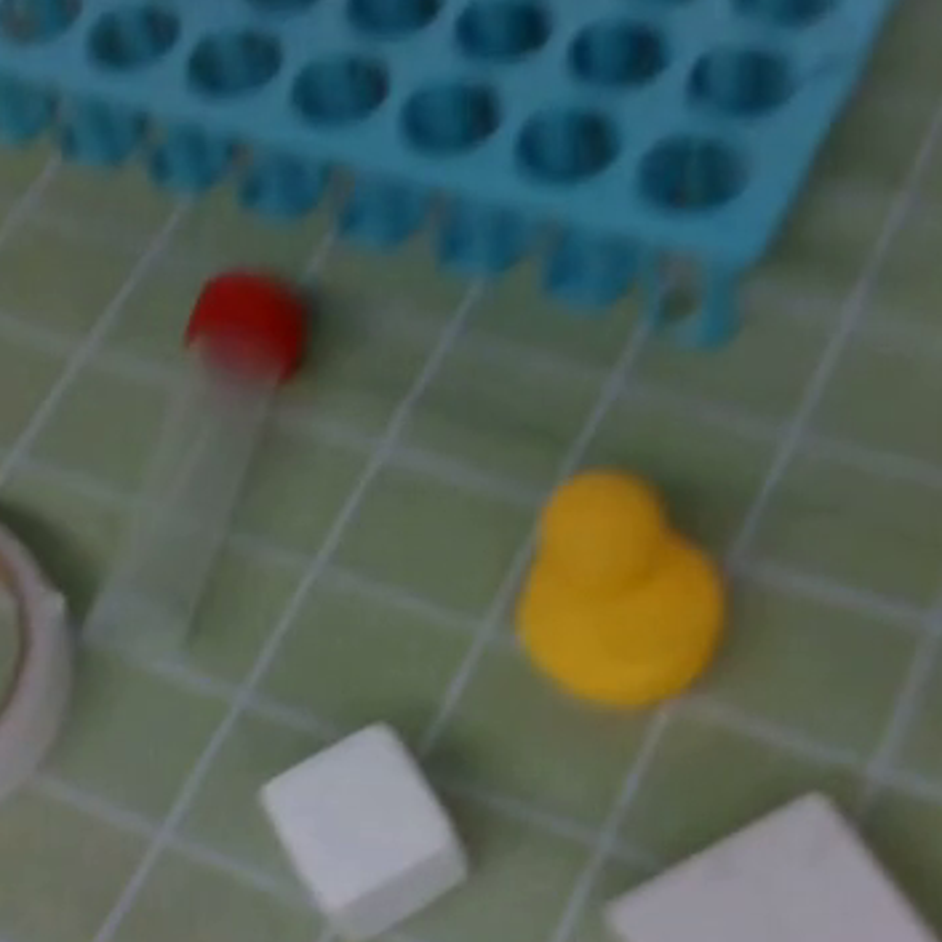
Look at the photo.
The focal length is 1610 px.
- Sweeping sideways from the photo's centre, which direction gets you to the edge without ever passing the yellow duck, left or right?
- Left
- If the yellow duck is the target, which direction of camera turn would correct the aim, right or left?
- Right
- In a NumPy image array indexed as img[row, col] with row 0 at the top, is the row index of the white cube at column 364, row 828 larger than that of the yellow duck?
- Yes
